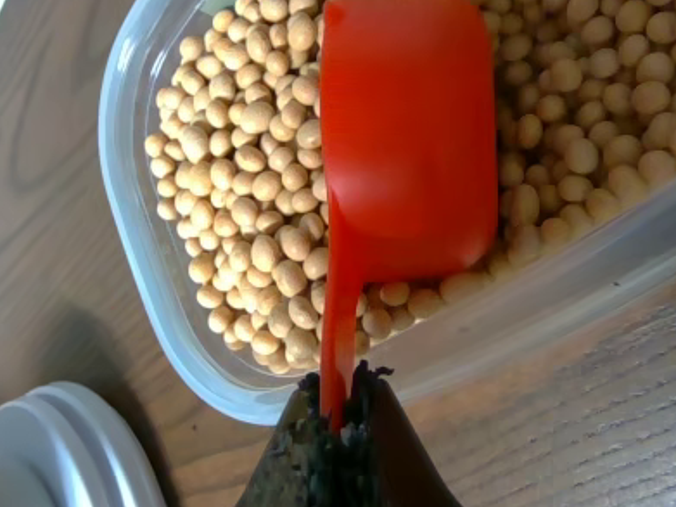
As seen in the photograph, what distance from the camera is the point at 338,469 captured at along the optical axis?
2.84 inches

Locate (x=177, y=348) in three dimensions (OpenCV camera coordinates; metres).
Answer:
(-0.041, 0.024, 0.143)

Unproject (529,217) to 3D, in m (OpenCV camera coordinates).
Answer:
(0.040, -0.008, 0.119)

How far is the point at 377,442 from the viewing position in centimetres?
6.8

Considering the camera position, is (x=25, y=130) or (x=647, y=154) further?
(x=25, y=130)

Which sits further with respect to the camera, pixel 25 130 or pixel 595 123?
pixel 25 130

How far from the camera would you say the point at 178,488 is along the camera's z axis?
27.0 centimetres

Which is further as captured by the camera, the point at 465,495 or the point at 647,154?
the point at 465,495

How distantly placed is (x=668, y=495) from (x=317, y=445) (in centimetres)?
11.5

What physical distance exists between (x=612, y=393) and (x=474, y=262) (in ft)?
0.234

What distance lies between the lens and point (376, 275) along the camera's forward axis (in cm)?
10.8

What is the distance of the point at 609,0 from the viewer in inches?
4.42

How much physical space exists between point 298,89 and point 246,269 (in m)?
0.046

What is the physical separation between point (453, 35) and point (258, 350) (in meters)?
0.083

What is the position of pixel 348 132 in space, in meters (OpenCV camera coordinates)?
(0.002, -0.021, 0.096)

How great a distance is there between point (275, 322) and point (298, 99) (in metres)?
0.053

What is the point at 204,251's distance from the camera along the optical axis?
0.149 m

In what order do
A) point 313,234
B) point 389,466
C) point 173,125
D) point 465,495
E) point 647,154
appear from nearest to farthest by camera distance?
1. point 389,466
2. point 647,154
3. point 313,234
4. point 173,125
5. point 465,495

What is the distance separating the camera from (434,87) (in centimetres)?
9.5

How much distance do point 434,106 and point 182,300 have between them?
0.284 ft

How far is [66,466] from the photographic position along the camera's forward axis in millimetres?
258

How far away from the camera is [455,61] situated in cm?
9.7

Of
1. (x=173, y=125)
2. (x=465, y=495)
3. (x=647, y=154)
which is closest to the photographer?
(x=647, y=154)
